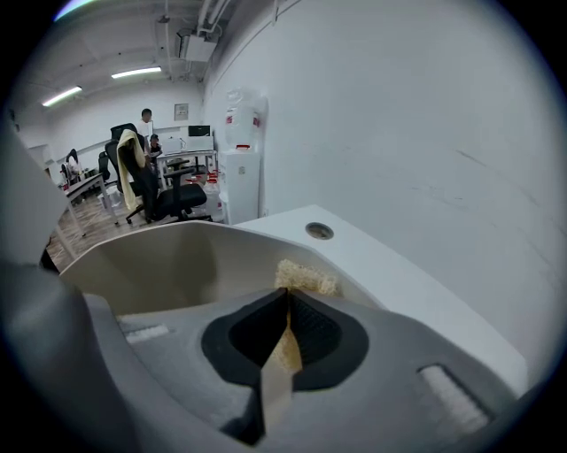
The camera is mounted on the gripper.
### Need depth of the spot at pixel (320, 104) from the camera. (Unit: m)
approximately 0.564 m

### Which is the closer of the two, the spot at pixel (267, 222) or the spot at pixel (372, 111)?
the spot at pixel (267, 222)

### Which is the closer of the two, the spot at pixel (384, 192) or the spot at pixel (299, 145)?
the spot at pixel (384, 192)

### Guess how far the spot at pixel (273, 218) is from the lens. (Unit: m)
approximately 0.348 m

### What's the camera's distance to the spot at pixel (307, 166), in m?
approximately 0.742 m

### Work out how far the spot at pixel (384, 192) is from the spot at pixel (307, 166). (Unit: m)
approximately 0.439 m

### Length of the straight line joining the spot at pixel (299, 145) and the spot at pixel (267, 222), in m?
approximately 0.643 m

